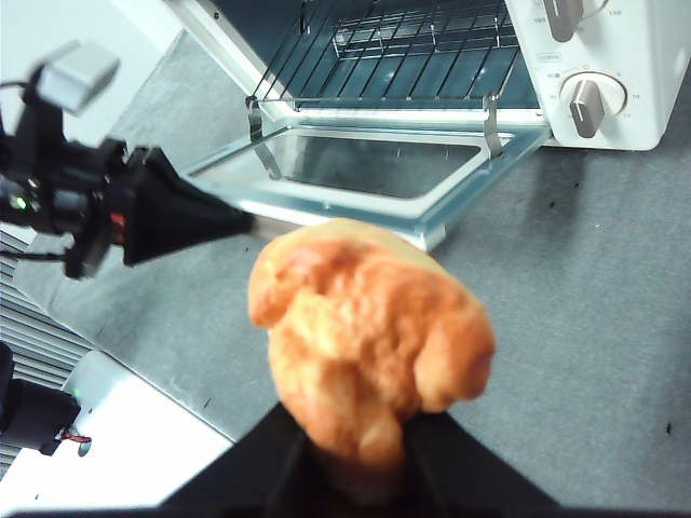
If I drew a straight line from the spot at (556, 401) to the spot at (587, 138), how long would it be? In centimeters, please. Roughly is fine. Roughly 16 centimetres.
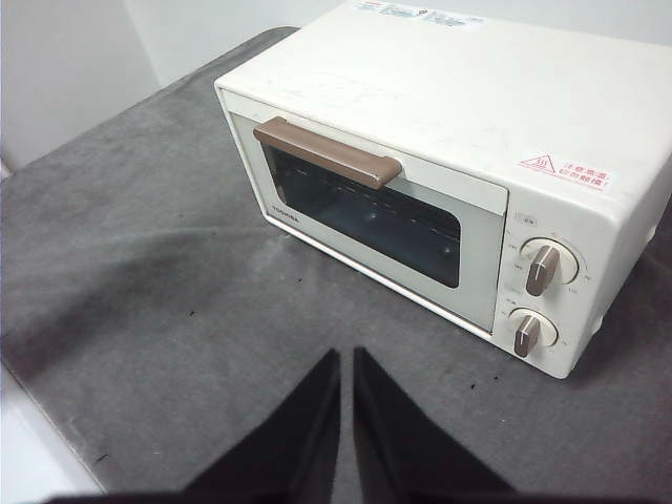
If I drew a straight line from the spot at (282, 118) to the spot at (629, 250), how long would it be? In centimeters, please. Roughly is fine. Roughly 29 centimetres.
